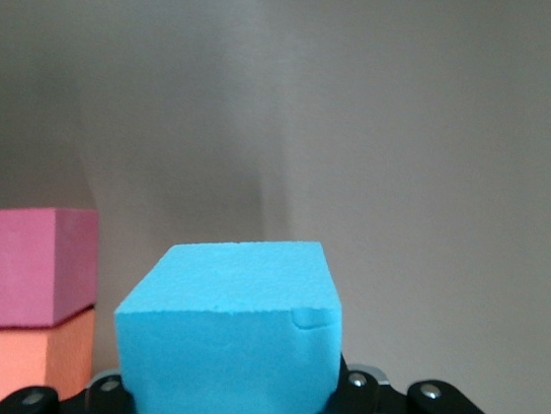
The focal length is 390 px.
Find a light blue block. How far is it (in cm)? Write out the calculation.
Location: (230, 328)
Edge pixels: (117, 340), (340, 340)
Apparent size = 340 − 117 = 223 px
Actual size ≈ 5.9 cm
Depth = focal length × actual size ÷ apparent size = 390 × 5.9 ÷ 223 = 10.3 cm
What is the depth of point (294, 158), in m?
0.27
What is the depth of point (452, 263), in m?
0.27
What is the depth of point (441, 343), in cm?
26.7
